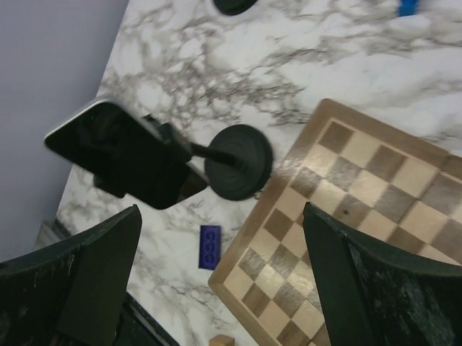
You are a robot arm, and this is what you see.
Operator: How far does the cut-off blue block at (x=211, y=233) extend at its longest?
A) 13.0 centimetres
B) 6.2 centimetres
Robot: B
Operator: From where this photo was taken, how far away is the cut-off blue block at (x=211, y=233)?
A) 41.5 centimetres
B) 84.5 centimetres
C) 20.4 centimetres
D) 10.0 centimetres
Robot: A
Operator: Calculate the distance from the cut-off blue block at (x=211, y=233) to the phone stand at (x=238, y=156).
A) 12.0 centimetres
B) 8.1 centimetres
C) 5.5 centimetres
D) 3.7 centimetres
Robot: A
